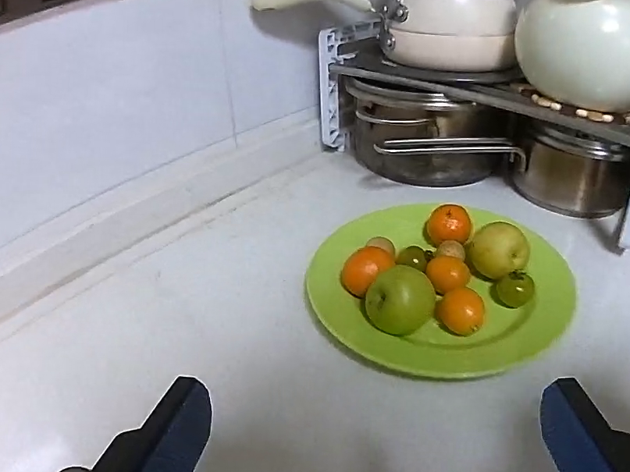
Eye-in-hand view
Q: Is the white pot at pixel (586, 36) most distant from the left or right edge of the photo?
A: left
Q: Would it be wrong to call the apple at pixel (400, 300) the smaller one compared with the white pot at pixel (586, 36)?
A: no
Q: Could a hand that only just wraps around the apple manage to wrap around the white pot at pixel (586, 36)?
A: no
